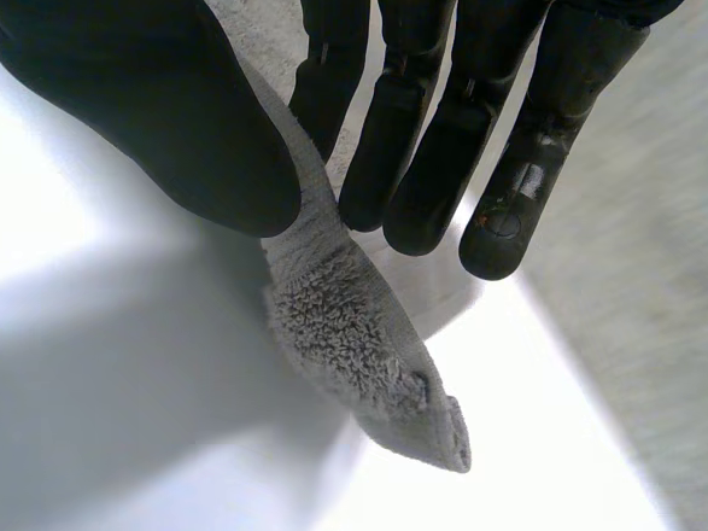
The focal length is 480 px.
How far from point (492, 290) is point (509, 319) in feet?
0.108

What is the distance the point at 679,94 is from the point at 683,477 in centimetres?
41.4

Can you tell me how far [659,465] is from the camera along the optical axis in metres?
0.540

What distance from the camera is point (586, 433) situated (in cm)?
46.3

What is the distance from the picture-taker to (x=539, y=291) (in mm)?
582

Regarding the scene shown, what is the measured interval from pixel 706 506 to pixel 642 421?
104mm

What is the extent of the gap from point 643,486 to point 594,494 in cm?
17.8

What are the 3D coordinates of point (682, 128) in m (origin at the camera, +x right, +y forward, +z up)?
(0.337, 0.489, 0.141)

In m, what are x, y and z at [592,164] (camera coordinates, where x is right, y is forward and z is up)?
(0.268, 0.535, 0.113)

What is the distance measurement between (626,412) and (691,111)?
334 millimetres

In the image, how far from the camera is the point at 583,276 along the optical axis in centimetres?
55.6

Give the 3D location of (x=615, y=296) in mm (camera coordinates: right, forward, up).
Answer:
(297, 541, -35)

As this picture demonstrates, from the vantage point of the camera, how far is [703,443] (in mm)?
516

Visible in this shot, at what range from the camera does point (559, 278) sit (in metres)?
0.569

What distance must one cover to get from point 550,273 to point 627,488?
23.8 centimetres

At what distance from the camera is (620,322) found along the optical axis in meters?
0.541

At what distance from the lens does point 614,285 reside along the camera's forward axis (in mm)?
540

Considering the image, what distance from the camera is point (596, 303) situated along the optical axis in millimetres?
552
